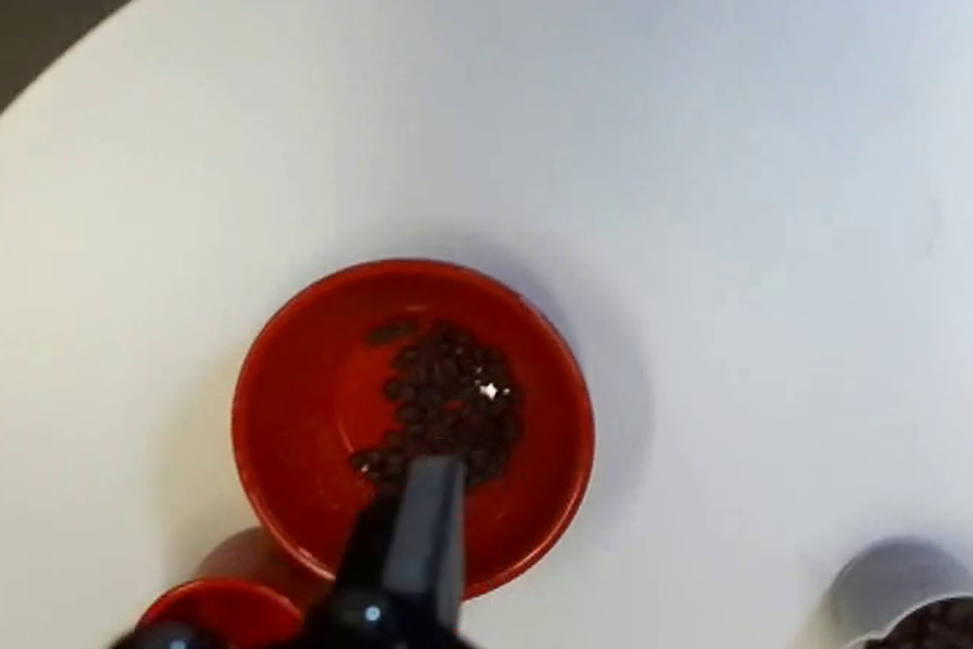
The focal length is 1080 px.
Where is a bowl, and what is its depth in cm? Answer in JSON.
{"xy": [275, 357], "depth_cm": 49.9}
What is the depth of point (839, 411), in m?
0.54
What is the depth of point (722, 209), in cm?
52.2
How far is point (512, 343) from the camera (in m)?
0.52
